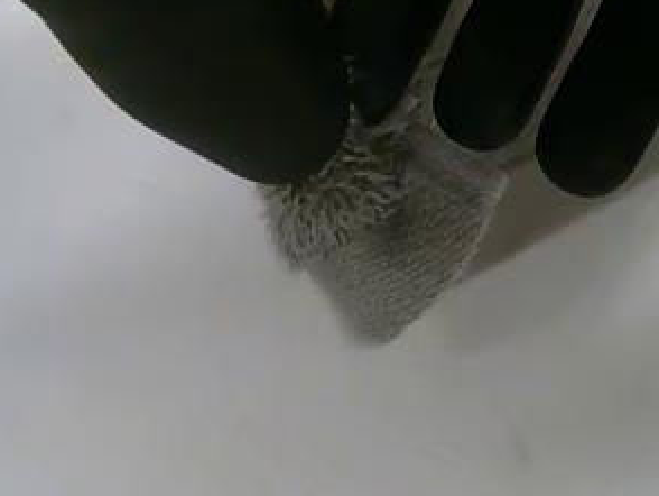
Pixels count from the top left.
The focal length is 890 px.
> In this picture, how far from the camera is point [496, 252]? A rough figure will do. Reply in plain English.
That's 23cm.
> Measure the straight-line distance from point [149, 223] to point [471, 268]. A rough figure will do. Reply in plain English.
I'd say 8cm.
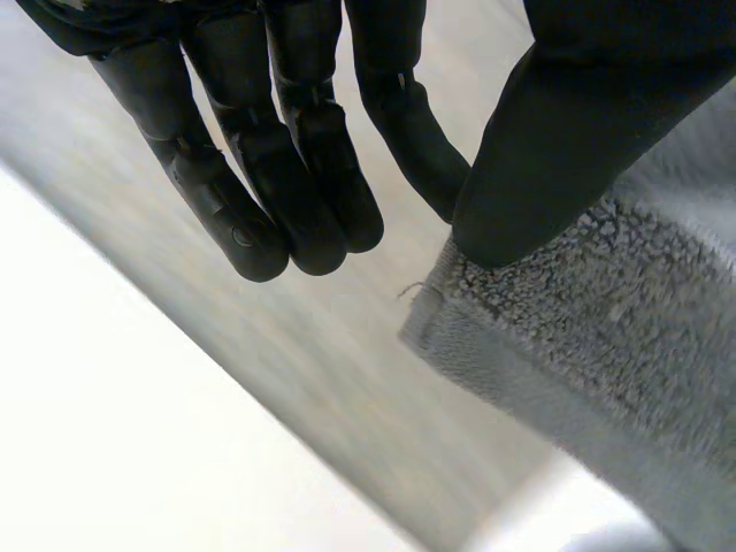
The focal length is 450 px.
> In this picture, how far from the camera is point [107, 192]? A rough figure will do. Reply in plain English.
That's 58cm.
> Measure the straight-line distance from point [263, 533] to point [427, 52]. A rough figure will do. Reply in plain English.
I'd say 64cm.
